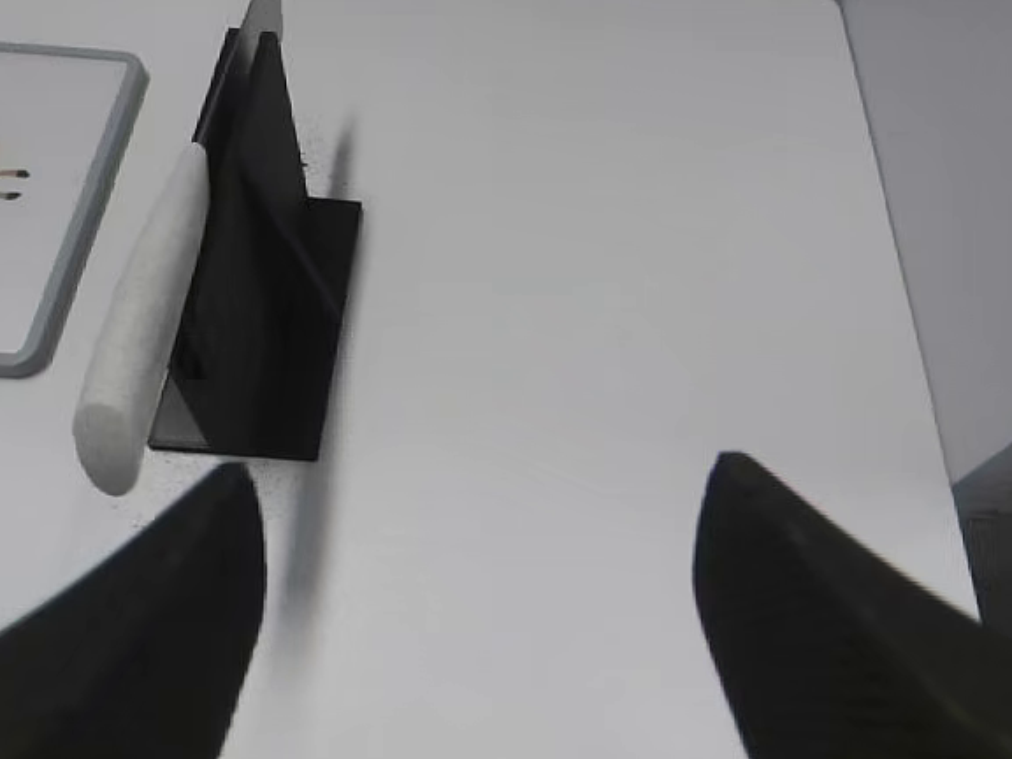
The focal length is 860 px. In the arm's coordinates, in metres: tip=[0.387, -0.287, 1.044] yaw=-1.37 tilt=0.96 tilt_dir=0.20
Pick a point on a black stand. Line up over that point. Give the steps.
Black stand: at (252, 369)
Where the gripper would land: (480, 741)
Error right in the image: about -0.100 m
Error up in the image: about 0.148 m
Image right, in the arm's axes = (cos(yaw), sin(yaw)) = (cos(-1.37), sin(-1.37)) = (0.199, -0.980)
Image up, in the arm's axes = (-sin(yaw), cos(yaw)) = (0.980, 0.199)
Move = error right * image right + error up * image up = -0.100 * (0.199, -0.980) + 0.148 * (0.980, 0.199) = (0.125, 0.127) m
New position = tip + move = (0.387, -0.287) + (0.125, 0.127) = (0.512, -0.160) m
Length of the move = sqrt(0.125^2 + 0.127^2) = 0.178 m
Lined up before the move (within 0.02 m)? 0.178 >= 0.02, so no
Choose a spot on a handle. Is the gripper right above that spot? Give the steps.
Handle: at (123, 383)
Where the gripper would land: (480, 741)
Error right in the image: about -0.105 m
Error up in the image: about 0.084 m
Image right, in the arm's axes = (cos(yaw), sin(yaw)) = (cos(-1.37), sin(-1.37)) = (0.199, -0.980)
Image up, in the arm's axes = (-sin(yaw), cos(yaw)) = (0.980, 0.199)
Move = error right * image right + error up * image up = -0.105 * (0.199, -0.980) + 0.084 * (0.980, 0.199) = (0.061, 0.120) m
New position = tip + move = (0.387, -0.287) + (0.061, 0.120) = (0.448, -0.167) m
Length of the move = sqrt(0.061^2 + 0.120^2) = 0.135 m
Lined up (within 0.02 m)? 0.135 >= 0.02, so no
